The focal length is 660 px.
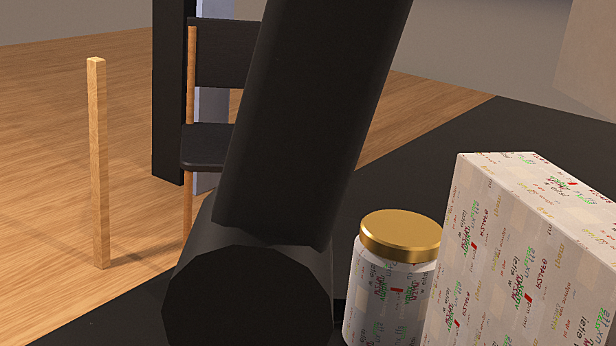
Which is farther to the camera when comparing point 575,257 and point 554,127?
point 554,127

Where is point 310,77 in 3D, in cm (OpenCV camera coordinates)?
(0.1, -3.7, 25.6)

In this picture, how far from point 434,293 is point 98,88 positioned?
1.789 meters

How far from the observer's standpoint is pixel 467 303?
44.2 cm

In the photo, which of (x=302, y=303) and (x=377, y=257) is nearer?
(x=302, y=303)

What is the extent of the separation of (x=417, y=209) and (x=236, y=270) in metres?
0.606

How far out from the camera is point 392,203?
2.843 feet

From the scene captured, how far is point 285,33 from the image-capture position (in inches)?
10.04

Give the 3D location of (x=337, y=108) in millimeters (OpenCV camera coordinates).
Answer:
(12, -26, 262)

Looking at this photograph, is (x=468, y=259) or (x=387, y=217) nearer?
(x=468, y=259)

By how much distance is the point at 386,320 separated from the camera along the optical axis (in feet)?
1.762

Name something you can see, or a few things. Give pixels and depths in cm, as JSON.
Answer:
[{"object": "jar", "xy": [390, 279], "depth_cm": 52.2}]

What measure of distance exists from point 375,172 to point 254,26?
4.969ft

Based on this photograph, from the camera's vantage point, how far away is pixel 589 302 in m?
0.332

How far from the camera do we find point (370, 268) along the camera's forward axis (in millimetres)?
529

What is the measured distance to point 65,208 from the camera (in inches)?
107.13

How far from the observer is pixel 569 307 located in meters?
0.346

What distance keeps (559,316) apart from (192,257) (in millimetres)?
204
